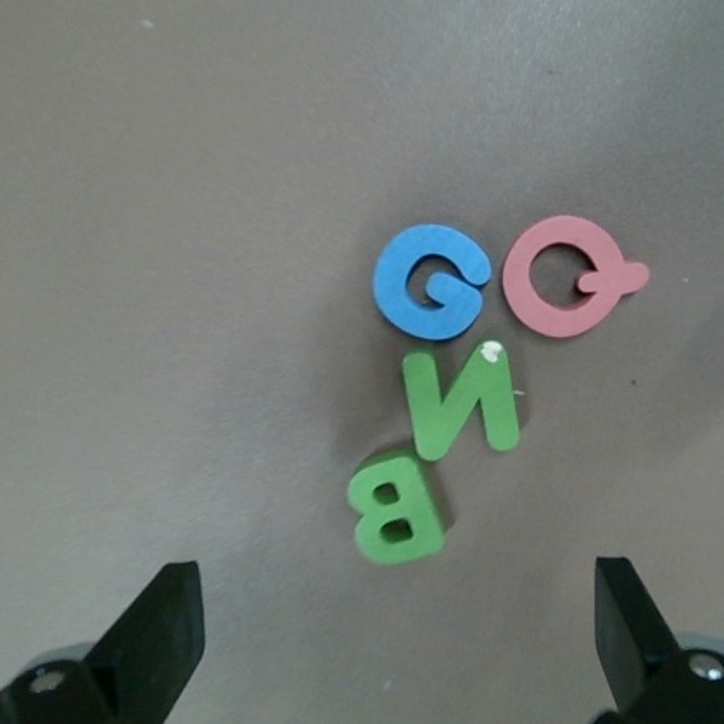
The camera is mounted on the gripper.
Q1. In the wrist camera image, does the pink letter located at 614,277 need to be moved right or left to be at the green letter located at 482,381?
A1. Left.

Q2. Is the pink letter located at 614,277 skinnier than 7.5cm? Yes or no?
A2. Yes.

